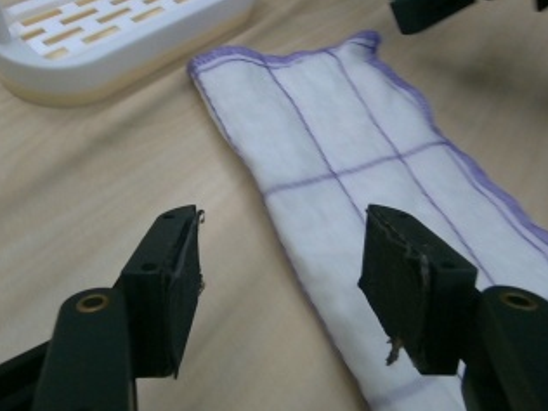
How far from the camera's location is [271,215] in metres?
0.176

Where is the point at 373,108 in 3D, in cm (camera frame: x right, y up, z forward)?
(6.0, 5.9, 23.2)

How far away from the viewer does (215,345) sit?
0.463 feet

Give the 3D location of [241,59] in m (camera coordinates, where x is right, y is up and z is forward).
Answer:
(-0.018, 0.082, 0.211)

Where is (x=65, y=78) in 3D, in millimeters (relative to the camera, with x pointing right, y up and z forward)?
(-95, 57, 164)

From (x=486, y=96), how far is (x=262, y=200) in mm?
191

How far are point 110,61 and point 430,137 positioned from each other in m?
0.183

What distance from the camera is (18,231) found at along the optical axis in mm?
143

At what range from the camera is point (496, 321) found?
6.2 centimetres

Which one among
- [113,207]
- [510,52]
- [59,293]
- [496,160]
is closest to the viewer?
[59,293]

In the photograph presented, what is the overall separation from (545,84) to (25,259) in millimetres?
355

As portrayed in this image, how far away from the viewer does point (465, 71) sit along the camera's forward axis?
10.89 inches

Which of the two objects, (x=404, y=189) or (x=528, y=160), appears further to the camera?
(x=528, y=160)

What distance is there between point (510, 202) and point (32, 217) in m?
0.242

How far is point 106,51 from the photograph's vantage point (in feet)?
0.559

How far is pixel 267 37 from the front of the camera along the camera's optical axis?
9.58 inches

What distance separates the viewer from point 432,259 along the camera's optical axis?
0.074 m

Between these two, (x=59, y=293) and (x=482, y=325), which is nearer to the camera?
(x=482, y=325)

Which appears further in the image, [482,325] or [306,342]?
[306,342]

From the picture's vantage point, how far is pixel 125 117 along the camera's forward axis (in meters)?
0.184

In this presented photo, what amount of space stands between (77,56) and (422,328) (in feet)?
0.570

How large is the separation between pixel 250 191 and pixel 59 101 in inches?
3.97

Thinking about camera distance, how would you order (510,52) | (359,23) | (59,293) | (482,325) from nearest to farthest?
1. (482,325)
2. (59,293)
3. (359,23)
4. (510,52)
